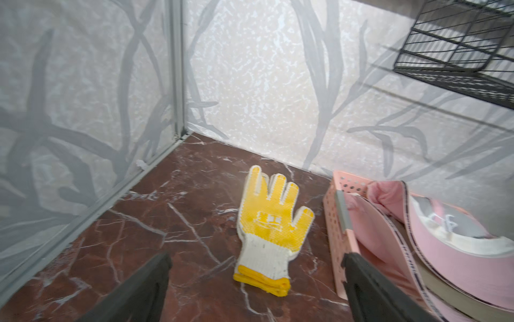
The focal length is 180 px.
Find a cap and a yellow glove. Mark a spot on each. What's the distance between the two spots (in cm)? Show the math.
Cap: pixel (450, 256), depth ≈ 26.6 cm
Yellow glove: pixel (273, 220), depth ≈ 33.2 cm
Offset across the image ≈ 25.6 cm
Depth offset = 33.2 − 26.6 = 6.6 cm
Straight-line distance = √(offset across the image² + depth offset²) = √(25.6² + 6.6²) = 26.4 cm
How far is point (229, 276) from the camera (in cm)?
26.3
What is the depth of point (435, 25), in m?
0.317
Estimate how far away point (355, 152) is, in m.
0.477
